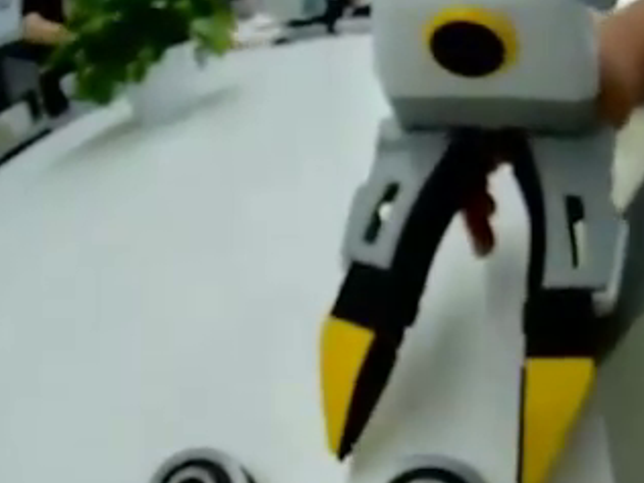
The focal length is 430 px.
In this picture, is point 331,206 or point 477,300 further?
point 331,206

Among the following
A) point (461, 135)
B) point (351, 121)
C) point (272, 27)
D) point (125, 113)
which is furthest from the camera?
point (272, 27)

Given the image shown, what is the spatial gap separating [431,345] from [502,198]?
161 mm

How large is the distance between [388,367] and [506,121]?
3.95 inches

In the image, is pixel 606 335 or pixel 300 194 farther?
pixel 300 194

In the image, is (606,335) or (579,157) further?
(606,335)

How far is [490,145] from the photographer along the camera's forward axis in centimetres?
16.0

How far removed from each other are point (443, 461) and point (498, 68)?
0.128m

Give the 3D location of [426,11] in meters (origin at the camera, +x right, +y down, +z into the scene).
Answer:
(0.027, -0.068, 0.112)

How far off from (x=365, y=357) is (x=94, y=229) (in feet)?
1.129

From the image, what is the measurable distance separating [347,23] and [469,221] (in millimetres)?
3473

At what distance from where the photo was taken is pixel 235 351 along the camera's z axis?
8.36 inches

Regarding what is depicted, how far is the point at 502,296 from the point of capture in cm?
21.3

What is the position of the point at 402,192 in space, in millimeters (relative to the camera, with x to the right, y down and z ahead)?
(30, -19, 161)

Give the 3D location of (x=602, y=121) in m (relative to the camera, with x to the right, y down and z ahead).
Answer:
(0.104, -0.050, 0.137)

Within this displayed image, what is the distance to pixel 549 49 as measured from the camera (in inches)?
4.26

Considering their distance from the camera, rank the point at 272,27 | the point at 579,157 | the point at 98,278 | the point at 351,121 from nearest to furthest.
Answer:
the point at 579,157 < the point at 98,278 < the point at 351,121 < the point at 272,27

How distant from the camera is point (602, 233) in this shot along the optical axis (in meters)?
0.120

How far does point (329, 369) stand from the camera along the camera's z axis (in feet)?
0.485

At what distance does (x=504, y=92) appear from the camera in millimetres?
127

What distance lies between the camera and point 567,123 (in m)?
0.131

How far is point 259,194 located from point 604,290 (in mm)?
297

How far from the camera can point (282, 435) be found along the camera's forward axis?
16.6 cm
